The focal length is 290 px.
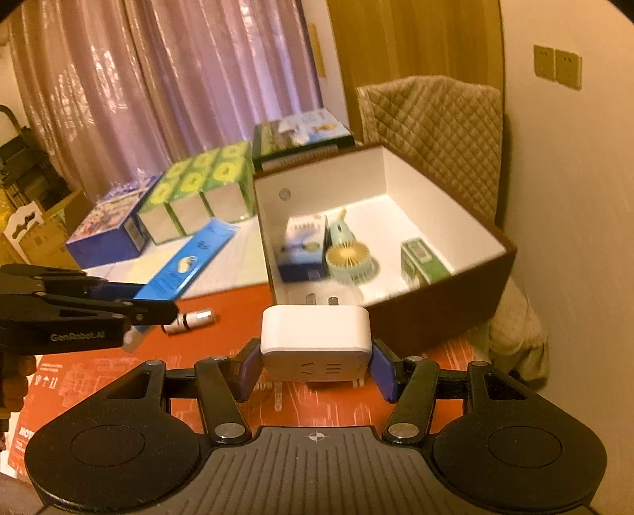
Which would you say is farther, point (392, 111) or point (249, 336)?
point (392, 111)

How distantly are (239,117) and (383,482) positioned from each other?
1.65m

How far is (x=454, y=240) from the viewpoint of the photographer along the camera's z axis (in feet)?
1.19

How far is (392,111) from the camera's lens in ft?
2.10

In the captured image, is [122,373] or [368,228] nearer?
[122,373]

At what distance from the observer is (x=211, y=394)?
7.2 centimetres

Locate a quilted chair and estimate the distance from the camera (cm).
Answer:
(436, 131), 66.7 cm

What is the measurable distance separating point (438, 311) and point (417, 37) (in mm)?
710

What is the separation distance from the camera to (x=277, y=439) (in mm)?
55

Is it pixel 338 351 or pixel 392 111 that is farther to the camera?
pixel 392 111

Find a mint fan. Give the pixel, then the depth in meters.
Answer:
[351,258], 0.404 meters

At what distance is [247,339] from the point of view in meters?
0.38

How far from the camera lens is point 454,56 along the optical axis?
1.873ft

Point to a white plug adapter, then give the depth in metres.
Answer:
(316,338), 0.123 metres

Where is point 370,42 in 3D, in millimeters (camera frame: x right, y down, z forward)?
(133, -569, 559)

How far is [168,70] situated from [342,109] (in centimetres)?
109.6

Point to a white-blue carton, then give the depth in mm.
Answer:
(302, 247), 430 mm

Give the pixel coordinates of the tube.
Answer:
(186,261)

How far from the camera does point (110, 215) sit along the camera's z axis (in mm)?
588

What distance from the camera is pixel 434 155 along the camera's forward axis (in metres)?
0.71

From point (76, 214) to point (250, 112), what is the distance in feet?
3.34

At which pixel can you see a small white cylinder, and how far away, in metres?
(192, 319), 0.403 metres

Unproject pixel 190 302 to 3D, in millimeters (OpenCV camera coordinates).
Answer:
(-208, 47, 457)
